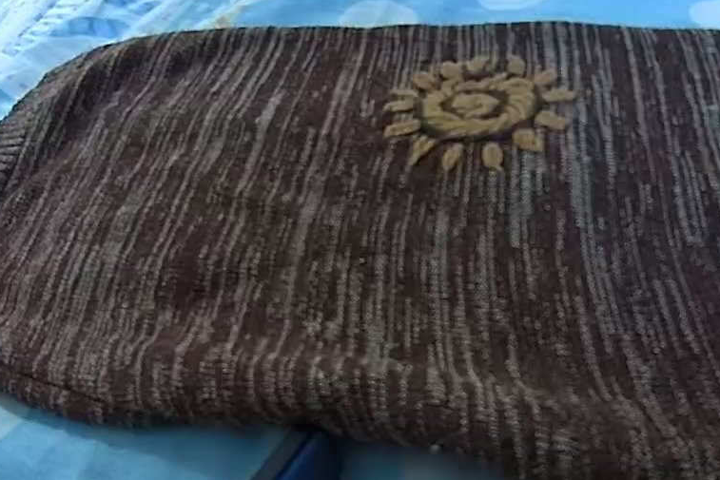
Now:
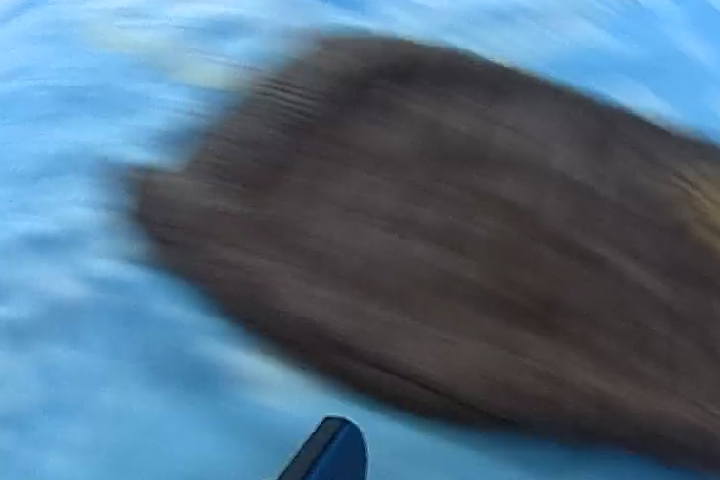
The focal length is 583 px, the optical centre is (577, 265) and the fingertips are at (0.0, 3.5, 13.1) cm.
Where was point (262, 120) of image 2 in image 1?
out of view
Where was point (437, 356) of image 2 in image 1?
[104, 361]
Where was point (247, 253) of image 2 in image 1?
out of view
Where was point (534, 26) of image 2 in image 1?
out of view
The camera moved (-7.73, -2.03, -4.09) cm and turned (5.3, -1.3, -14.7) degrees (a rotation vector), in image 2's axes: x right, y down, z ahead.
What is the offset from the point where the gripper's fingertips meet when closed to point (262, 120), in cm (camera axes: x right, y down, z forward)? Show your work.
Same point in image 1: out of view, so can't triangulate
Depth by eye ≈ 16.8 cm
Right of the camera ≈ -10.4 cm
Down from the camera ≈ -4.8 cm
Offset = (right, down, depth) - fingertips = (-10.4, -4.8, 16.8) - (0.0, 3.5, 13.1) = (-10.4, -8.3, 3.7) cm
Would the fingertips close on that exact spot? no
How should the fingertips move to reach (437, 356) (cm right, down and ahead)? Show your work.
Same point in image 1: (104, 361)
Lens distortion: too large to triangulate
Depth by eye ≈ 13.6 cm
Right of the camera = (x - centre x) · depth / focal length = (437 - 577) · 13.6 / 583 = -3.3 cm
Down from the camera = (y - centre y) · depth / focal length = (356 - 265) · 13.6 / 583 = 2.1 cm
Offset = (right, down, depth) - fingertips = (-3.3, 2.1, 13.6) - (0.0, 3.5, 13.1) = (-3.3, -1.4, 0.5) cm
Would the fingertips close on that exact spot? maybe
